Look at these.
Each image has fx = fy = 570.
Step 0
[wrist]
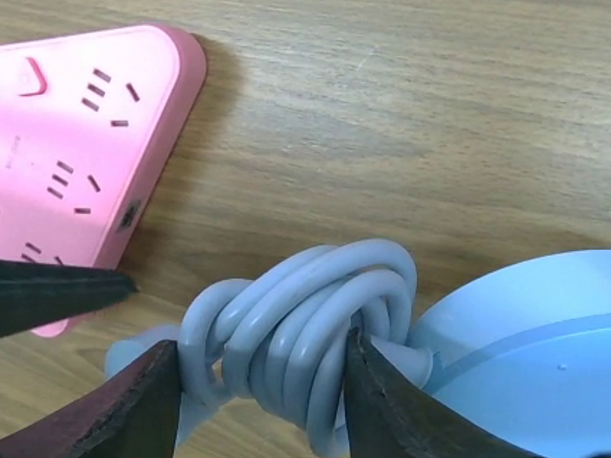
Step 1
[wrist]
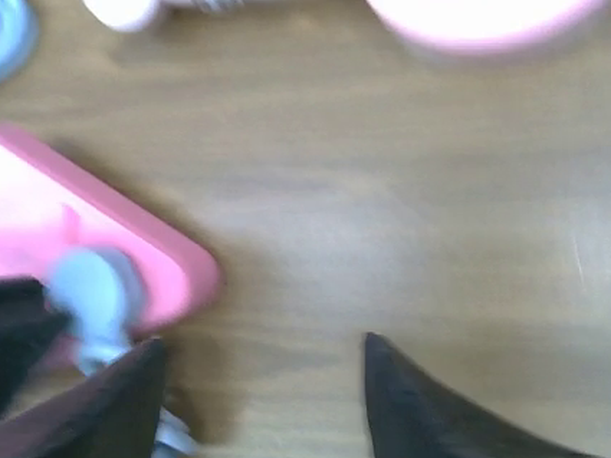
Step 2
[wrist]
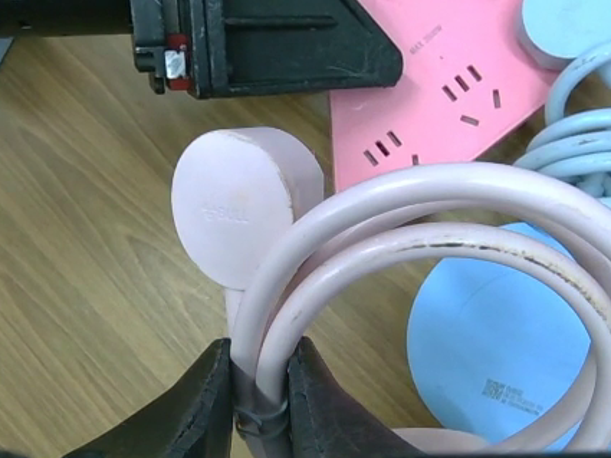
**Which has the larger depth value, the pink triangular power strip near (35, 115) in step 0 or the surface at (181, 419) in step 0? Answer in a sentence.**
Measured from the camera, the farther of the pink triangular power strip near (35, 115) in step 0 and the surface at (181, 419) in step 0 is the pink triangular power strip near (35, 115) in step 0.

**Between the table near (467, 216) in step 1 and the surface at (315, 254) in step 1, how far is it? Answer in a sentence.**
A string stretched from the surface at (315, 254) in step 1 to the table near (467, 216) in step 1 would measure 6.3 centimetres.

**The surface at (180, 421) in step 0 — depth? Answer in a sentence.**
As far as I can tell, the surface at (180, 421) in step 0 is 13.9 centimetres from the camera.

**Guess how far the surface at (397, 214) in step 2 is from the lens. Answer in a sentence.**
Seen from the camera, the surface at (397, 214) in step 2 lies at a depth of 12.2 centimetres.

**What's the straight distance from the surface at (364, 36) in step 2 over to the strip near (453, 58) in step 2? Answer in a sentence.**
The direct distance between the surface at (364, 36) in step 2 and the strip near (453, 58) in step 2 works out to 4.2 centimetres.

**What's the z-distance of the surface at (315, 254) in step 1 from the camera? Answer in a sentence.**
Looking through the camera, the surface at (315, 254) in step 1 is about 24.1 centimetres away.

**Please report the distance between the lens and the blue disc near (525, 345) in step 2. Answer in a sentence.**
The camera's distance to the blue disc near (525, 345) in step 2 comes out to 23.0 centimetres.

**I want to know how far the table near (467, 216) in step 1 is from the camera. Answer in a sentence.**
The camera is separated from the table near (467, 216) in step 1 by 22.0 centimetres.

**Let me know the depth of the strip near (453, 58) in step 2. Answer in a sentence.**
The distance between the lens and the strip near (453, 58) in step 2 is 23.8 centimetres.

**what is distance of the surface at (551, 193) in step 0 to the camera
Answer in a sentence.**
Seen from the camera, the surface at (551, 193) in step 0 lies at a depth of 20.7 centimetres.

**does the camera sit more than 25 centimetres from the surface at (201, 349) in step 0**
no

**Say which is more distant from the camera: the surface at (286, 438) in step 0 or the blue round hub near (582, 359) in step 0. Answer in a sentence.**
Of the two, the surface at (286, 438) in step 0 and the blue round hub near (582, 359) in step 0, the farther is the surface at (286, 438) in step 0.

